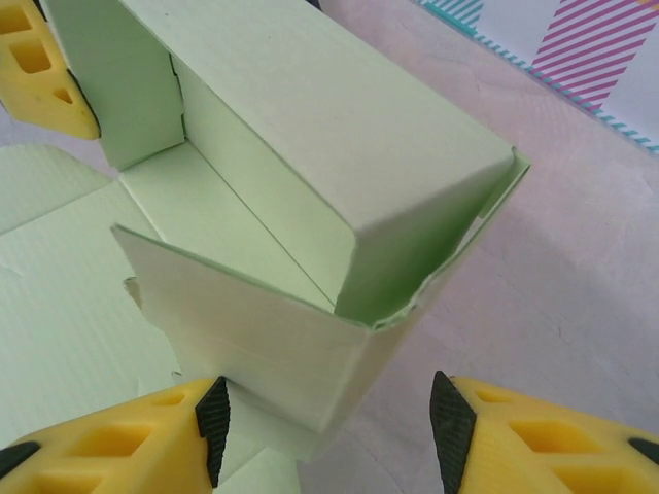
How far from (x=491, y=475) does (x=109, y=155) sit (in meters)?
0.19

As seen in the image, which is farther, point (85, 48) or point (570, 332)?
point (570, 332)

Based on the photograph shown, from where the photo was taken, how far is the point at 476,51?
433mm

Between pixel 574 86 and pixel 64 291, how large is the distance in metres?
0.47

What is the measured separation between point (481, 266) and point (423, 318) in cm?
6.0

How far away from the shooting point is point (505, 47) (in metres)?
0.45

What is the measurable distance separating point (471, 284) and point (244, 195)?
0.543 feet

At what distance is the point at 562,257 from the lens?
0.921 ft

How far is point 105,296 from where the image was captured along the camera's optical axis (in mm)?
160

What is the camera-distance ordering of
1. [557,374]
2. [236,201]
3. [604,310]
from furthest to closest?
[604,310], [557,374], [236,201]

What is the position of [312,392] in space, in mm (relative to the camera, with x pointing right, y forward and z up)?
(-3, 86, -31)

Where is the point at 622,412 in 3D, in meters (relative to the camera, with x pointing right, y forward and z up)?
(0.165, 0.222, -0.091)

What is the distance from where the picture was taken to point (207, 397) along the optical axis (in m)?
0.08

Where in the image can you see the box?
[309, 134]

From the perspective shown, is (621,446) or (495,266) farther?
(495,266)

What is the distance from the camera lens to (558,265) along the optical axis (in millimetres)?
277

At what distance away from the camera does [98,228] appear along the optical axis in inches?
6.87

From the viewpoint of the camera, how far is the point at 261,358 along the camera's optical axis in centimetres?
8.2
